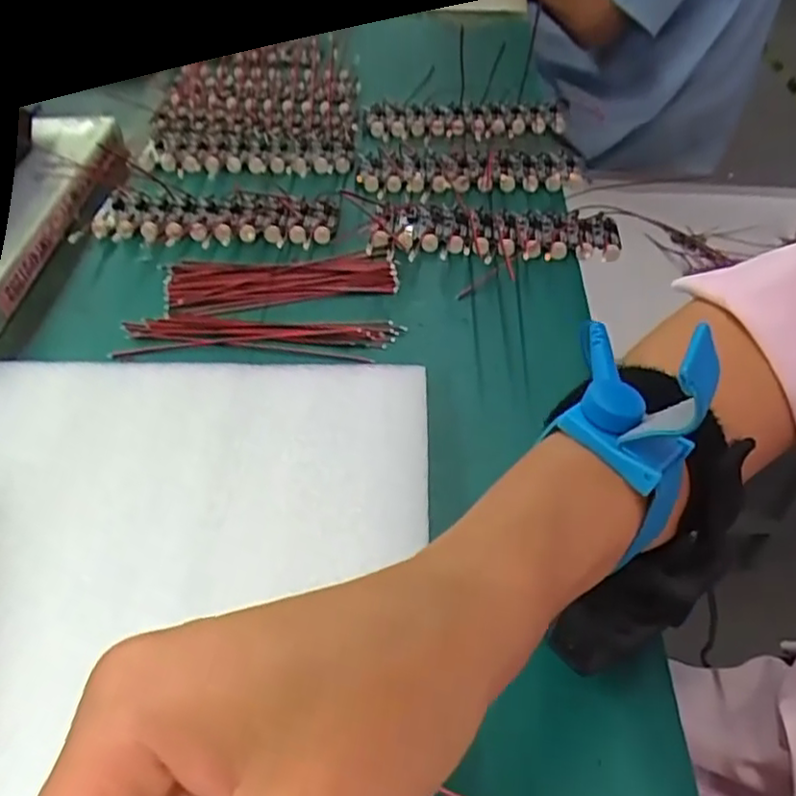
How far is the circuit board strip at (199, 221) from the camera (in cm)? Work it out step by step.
Endpoints: (93, 215), (339, 223)
True size ≈ 16.0 cm
Apparent size = √((339 − 93)² + (223 − 215)²) = 246 px
Focal length ≈ 670 px
Depth = focal length × true size / apparent size = 670 × 16.0 / 246 = 43.6 cm
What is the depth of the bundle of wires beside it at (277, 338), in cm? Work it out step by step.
Endpoints: (122, 328), (405, 332)
True size ≈ 15.4 cm
Apparent size = √((405 − 122)² + (332 − 328)²) = 283 px
Depth = focal length × true size / apparent size = 670 × 15.4 / 283 = 36.5 cm
